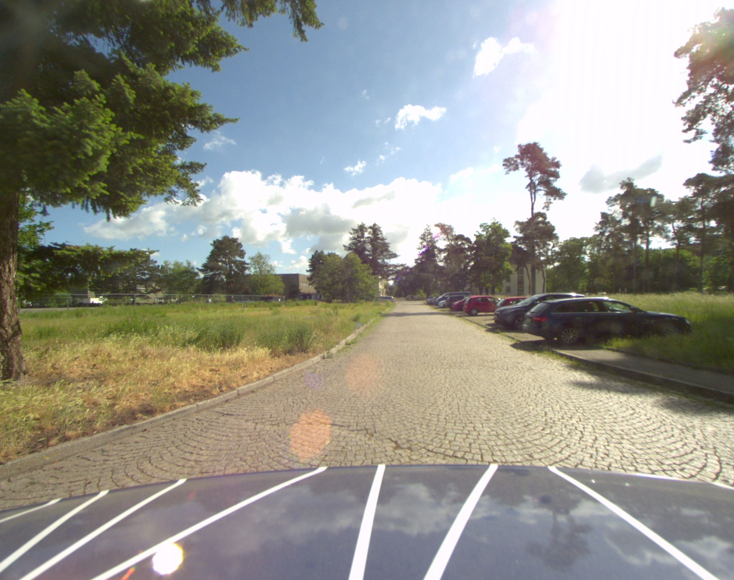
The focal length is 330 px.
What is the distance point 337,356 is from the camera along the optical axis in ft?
32.2

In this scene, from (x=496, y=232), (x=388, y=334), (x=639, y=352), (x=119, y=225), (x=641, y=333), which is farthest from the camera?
(x=496, y=232)

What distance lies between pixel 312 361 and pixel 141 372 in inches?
142

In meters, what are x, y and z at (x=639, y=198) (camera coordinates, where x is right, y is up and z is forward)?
(43.90, 14.65, 51.77)

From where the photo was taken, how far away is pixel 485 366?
7678mm

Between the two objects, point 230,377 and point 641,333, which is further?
point 641,333

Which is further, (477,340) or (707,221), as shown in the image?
(707,221)

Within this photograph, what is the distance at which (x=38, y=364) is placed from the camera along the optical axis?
20.6 feet

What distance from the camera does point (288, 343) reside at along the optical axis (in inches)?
356

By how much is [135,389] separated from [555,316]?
34.3 ft

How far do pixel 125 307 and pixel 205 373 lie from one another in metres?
32.1

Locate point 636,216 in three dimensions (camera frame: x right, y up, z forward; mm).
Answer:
(45138, 12114, 53688)

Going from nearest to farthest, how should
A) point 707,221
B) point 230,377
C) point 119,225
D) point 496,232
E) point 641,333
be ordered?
point 230,377 < point 119,225 < point 641,333 < point 707,221 < point 496,232

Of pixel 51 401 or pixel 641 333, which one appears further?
pixel 641 333

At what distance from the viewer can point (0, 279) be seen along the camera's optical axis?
15.5 feet

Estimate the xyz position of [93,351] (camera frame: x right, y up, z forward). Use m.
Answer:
(-6.51, -1.49, 8.22)

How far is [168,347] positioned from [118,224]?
4370mm

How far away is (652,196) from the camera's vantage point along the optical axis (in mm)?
52049

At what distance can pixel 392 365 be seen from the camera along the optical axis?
8059 mm

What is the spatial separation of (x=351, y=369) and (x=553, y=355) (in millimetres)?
5618

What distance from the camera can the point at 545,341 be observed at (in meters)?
9.93

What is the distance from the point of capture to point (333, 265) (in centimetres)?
6631

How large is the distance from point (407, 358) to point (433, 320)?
39.7ft
